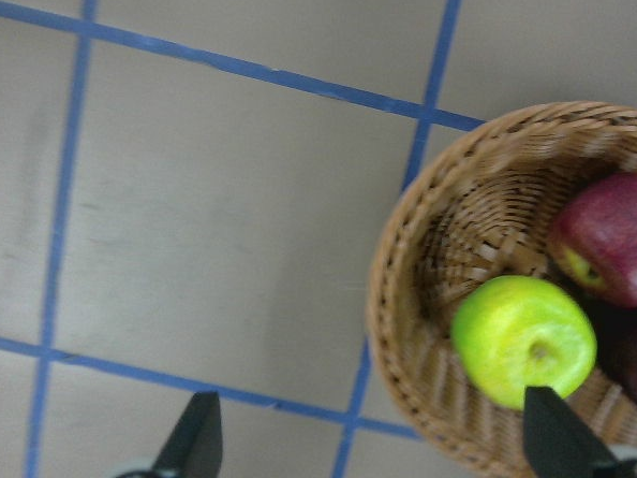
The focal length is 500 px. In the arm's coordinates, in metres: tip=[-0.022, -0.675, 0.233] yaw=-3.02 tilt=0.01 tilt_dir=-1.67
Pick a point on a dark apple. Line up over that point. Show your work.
Dark apple: at (610, 239)
Where the gripper would land: (348, 264)
Offset right in the image ≈ 0.167 m
Offset up in the image ≈ 0.026 m
Image right, in the arm's axes = (cos(yaw), sin(yaw)) = (cos(-3.02), sin(-3.02)) = (-0.993, -0.121)
Image up, in the arm's axes = (-sin(yaw), cos(yaw)) = (0.121, -0.993)
Move = offset right × image right + offset up × image up = 0.167 × (-0.993, -0.121) + 0.026 × (0.121, -0.993) = (-0.163, -0.046) m
Target = tip + move = (-0.022, -0.675) + (-0.163, -0.046) = (-0.185, -0.721) m
Distance to move = √((-0.163)² + (-0.046)²) = 0.169 m
Lined up already (within 0.02 m)? 0.169 ≥ 0.02, so no
